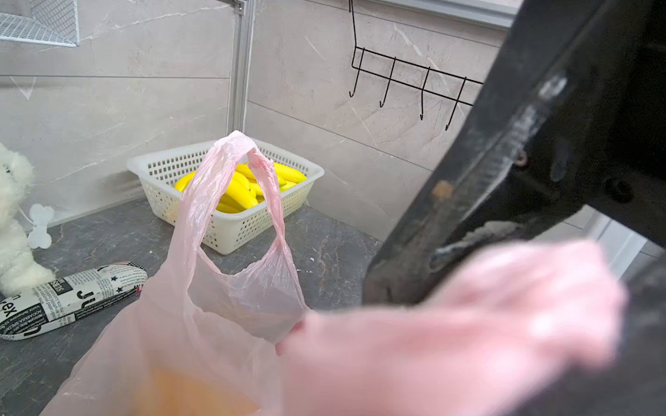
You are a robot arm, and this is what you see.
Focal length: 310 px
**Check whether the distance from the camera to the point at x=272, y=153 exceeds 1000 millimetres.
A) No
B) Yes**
A)

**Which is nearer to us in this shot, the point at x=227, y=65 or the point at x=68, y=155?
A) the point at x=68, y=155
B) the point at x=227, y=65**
A)

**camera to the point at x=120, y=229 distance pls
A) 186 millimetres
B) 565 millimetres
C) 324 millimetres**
B)

